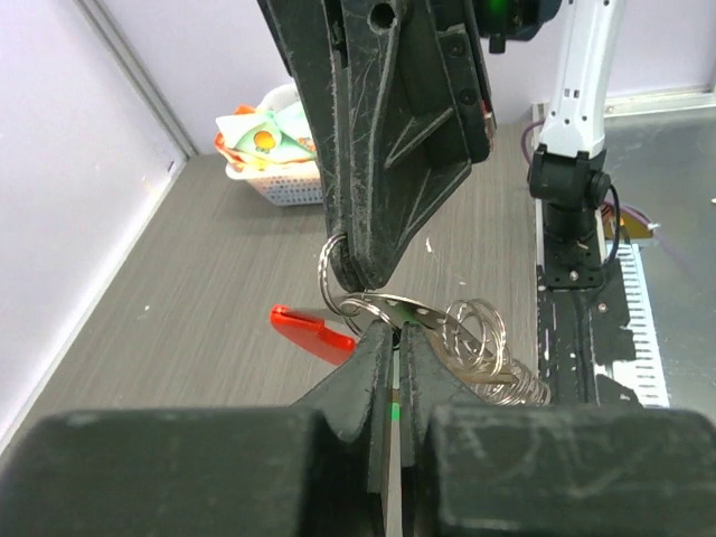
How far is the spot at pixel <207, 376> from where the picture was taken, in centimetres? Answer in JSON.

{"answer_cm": 67.0}

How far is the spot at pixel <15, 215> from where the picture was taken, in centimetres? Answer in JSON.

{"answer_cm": 75.4}

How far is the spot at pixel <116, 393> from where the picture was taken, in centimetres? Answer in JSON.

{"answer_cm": 69.9}

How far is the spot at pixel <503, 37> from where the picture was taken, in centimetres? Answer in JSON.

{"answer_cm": 27.2}

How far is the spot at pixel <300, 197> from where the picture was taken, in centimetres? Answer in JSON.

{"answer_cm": 81.6}

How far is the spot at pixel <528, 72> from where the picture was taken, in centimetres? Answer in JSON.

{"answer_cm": 79.1}

